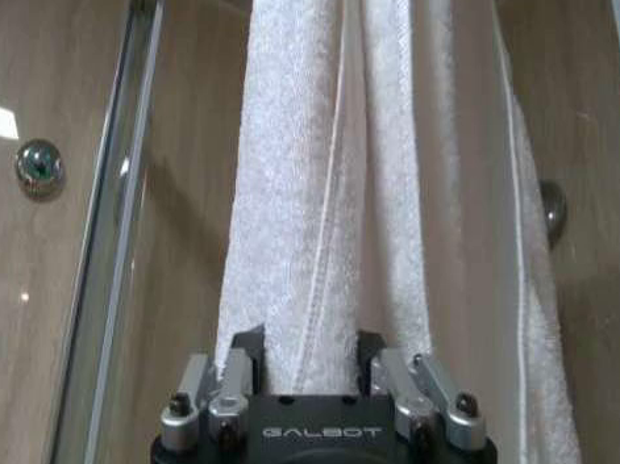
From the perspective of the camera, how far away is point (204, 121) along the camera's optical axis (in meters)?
1.015

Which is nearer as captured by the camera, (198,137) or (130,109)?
(130,109)

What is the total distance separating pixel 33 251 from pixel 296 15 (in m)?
0.841

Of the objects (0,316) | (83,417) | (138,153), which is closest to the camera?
(83,417)

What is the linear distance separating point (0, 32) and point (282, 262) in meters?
1.013

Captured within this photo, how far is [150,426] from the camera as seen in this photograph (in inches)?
32.47

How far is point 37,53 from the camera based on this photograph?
0.901m

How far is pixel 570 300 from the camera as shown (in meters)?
0.845

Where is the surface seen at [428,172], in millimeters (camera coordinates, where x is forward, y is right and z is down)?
(233, 63, -24)

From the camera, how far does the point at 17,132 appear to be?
33.33 inches

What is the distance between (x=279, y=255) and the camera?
191 millimetres

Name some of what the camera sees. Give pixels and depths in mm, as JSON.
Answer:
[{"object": "towel", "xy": [350, 147], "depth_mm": 202}]

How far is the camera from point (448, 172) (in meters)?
0.237

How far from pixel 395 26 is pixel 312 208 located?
93 mm

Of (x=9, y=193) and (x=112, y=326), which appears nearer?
(x=112, y=326)

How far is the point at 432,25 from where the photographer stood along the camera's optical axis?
242 mm

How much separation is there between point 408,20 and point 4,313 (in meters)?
0.877

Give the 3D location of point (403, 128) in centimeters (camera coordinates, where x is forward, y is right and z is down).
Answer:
(22.2, 4.7, -4.0)
